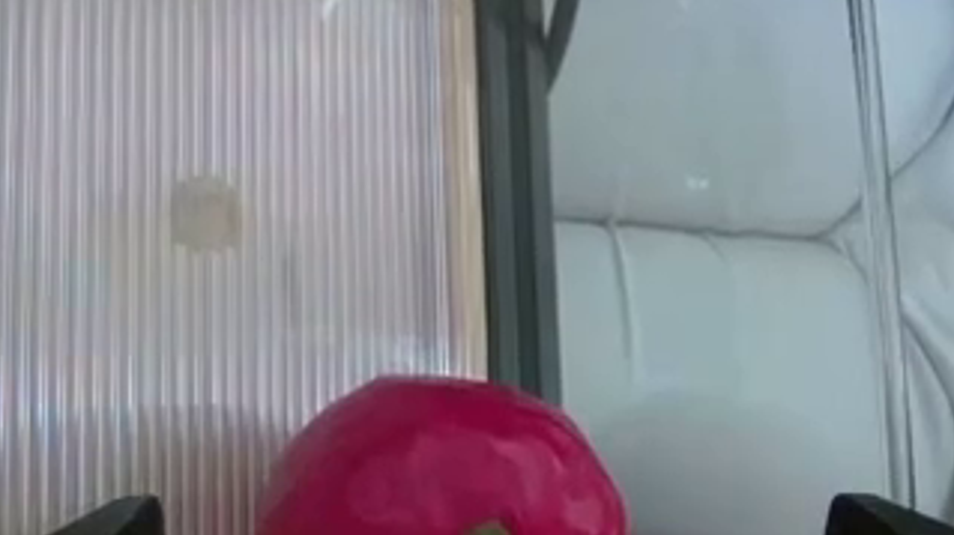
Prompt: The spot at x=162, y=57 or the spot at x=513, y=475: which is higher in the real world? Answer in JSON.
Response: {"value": "spot at x=513, y=475"}

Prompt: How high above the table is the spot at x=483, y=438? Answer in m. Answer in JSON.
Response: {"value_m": 0.069}

